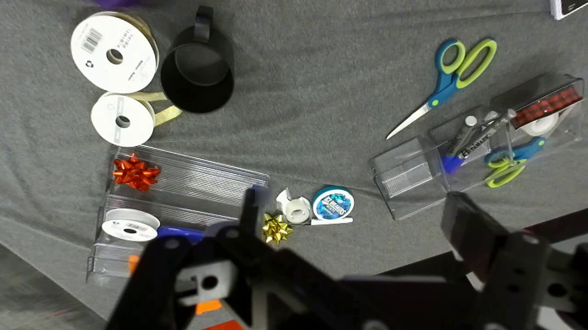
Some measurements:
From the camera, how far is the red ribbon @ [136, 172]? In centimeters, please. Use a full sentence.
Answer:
The camera is separated from the red ribbon @ [136, 172] by 52.5 centimeters.
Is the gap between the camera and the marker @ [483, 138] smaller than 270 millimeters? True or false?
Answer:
false
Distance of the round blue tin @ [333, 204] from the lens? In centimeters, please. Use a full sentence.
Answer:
The distance between the lens and the round blue tin @ [333, 204] is 61.7 centimeters.
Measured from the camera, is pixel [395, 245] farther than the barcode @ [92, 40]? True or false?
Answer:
true
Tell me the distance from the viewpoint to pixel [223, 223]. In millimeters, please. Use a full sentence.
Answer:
In this image, the depth of pixel [223, 223] is roughly 610 millimeters.
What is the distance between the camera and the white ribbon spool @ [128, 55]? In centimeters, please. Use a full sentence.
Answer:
The white ribbon spool @ [128, 55] appears at a camera distance of 43.3 centimeters.
